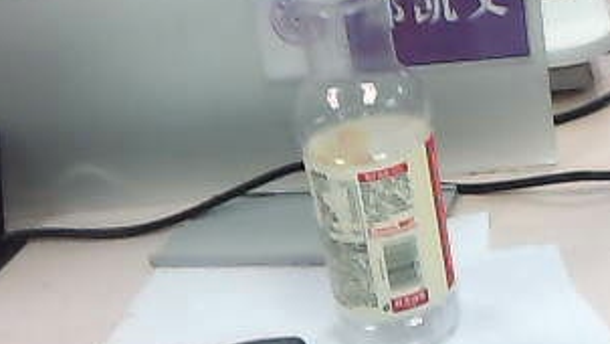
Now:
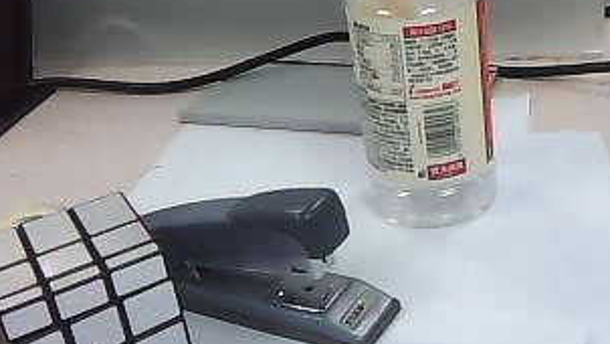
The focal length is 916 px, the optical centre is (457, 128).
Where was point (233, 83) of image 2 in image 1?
[200, 221]
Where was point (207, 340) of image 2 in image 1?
out of view
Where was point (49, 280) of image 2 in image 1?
out of view
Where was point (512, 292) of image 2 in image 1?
out of view
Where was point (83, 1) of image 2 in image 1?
[52, 151]
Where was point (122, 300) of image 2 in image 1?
out of view
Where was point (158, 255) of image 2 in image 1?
out of view
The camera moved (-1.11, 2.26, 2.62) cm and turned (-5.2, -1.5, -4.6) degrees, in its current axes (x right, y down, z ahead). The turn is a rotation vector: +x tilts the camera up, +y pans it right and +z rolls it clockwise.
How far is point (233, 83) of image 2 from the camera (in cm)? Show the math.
Same point in image 1: (200, 221)
Lens distortion: small
Without the rotation = (200, 221) rotated by (5.2, 1.5, 4.6) degrees = (223, 118)
Parallax in y = 118 - 83 = 35 px
Pixels from centre = 118 - 128 = -10 px
Depth = (focal length * move down - pixels from centre * move ahead) / parallax = (916 * 2.26 - (-10) * 2.62) / 35 = (2070.16 - (-26.2)) / 35 = 2096.36 / 35 = 59.9 cm
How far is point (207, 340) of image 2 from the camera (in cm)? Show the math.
Same point in image 1: out of view, so can't triangulate
Depth by eye: about 37.4 cm
